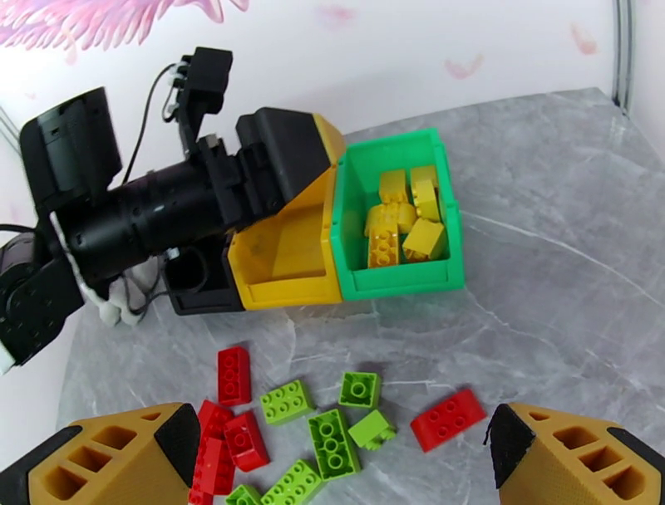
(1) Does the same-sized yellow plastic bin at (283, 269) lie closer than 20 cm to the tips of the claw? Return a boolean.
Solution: False
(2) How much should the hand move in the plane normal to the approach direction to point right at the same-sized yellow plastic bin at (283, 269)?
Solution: Move the gripper 7.6 cm left and 13.3 cm down.
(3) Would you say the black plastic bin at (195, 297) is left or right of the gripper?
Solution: Left, no doubt.
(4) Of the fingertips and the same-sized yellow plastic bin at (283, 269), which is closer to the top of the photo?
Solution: The same-sized yellow plastic bin at (283, 269) is closer to the top edge than the fingertips.
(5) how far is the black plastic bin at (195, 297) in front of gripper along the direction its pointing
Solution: Estimated 28.6 cm.
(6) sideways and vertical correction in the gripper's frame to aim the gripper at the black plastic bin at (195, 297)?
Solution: Aligning the claw with the black plastic bin at (195, 297) in the gripper's own frame takes 18.8 cm left and 15.5 cm down.
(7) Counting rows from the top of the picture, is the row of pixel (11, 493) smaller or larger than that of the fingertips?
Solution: The row number is larger for pixel (11, 493).
